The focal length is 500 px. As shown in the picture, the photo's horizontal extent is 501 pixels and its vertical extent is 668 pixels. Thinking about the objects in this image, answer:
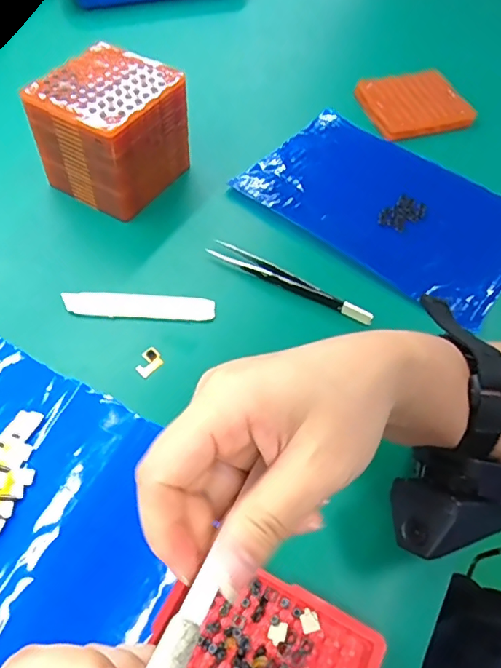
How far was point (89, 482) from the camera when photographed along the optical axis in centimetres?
28.0

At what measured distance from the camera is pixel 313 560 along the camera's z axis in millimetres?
262

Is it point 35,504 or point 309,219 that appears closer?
point 35,504

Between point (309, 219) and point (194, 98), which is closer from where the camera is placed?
point (309, 219)

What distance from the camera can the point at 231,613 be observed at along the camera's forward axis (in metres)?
0.243

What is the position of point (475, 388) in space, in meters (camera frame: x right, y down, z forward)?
(0.102, 0.025, 0.227)

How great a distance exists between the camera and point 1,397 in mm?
303

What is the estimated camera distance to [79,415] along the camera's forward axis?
0.299m

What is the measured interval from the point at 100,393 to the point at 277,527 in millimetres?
177

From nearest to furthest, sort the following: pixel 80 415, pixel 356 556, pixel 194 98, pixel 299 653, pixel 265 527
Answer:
pixel 265 527 < pixel 299 653 < pixel 356 556 < pixel 80 415 < pixel 194 98

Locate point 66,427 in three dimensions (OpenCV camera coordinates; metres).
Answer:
(-0.109, 0.055, 0.294)

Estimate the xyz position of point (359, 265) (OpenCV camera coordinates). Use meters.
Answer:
(0.080, -0.051, 0.366)

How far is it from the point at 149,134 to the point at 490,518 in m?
0.324

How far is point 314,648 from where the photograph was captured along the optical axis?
236mm

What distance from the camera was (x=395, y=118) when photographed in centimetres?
46.3

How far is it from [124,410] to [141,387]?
0.018 metres

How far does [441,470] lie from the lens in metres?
0.233

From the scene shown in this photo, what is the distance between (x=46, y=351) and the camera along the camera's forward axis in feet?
1.049

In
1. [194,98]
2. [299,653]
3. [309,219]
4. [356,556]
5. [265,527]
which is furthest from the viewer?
[194,98]

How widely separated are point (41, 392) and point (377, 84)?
0.422 metres

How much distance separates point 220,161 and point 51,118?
0.515 ft

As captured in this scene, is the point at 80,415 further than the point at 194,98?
No

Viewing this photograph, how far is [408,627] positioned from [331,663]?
43 mm
